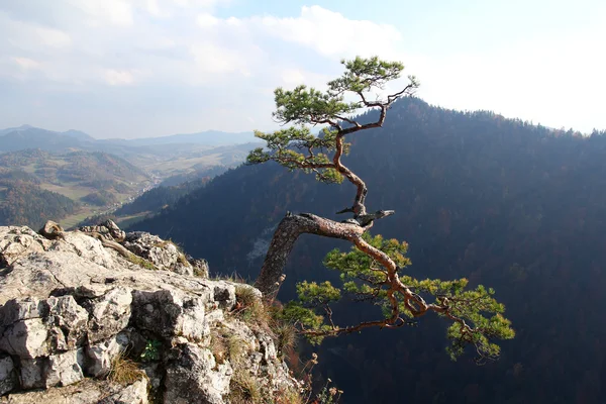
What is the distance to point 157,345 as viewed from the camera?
3957mm

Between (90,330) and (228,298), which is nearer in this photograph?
(90,330)

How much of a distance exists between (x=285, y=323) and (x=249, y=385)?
224cm

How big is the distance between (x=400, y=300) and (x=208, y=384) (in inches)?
285

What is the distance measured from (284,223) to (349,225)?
1.57 meters

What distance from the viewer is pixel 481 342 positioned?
26.3ft

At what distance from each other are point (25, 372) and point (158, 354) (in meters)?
1.17

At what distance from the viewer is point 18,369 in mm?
3199

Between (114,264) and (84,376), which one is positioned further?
(114,264)

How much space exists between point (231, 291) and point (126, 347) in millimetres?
2311

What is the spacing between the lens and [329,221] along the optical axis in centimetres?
773

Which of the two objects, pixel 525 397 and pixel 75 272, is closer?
pixel 75 272

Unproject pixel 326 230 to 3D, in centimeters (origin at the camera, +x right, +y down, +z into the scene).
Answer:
(51, 61, 744)

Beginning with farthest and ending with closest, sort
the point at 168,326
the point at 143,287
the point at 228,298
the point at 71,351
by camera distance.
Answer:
the point at 228,298, the point at 143,287, the point at 168,326, the point at 71,351

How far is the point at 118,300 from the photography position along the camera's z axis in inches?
152

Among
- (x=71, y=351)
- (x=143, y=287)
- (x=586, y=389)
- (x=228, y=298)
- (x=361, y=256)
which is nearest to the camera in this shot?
(x=71, y=351)

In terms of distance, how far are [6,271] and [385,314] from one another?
8562 mm

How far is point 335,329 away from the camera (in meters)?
8.93

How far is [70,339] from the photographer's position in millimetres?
3398

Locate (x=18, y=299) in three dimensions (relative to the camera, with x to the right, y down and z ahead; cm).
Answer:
(-277, 95, 341)

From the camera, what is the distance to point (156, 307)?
4078mm

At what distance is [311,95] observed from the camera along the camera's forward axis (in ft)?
28.2

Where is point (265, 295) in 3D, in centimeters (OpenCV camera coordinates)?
(-78, 193, 722)
